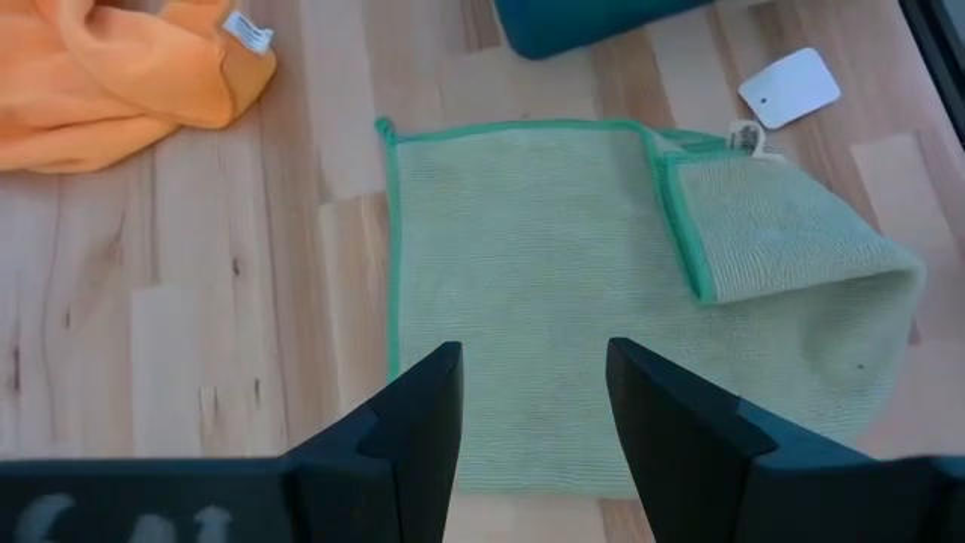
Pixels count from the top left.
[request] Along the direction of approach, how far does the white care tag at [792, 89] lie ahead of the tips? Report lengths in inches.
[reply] 8.0 inches.
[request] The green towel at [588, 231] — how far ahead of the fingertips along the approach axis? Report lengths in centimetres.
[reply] 17.4 centimetres.
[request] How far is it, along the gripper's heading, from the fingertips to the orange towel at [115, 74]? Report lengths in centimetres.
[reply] 23.7 centimetres.
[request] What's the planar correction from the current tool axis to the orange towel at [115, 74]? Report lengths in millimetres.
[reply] Left by 249 millimetres; up by 71 millimetres.
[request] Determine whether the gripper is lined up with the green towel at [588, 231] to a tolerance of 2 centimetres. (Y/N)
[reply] N.
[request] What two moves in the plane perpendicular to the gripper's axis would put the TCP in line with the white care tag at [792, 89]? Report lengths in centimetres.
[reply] Right by 16.5 centimetres; up by 6.1 centimetres.
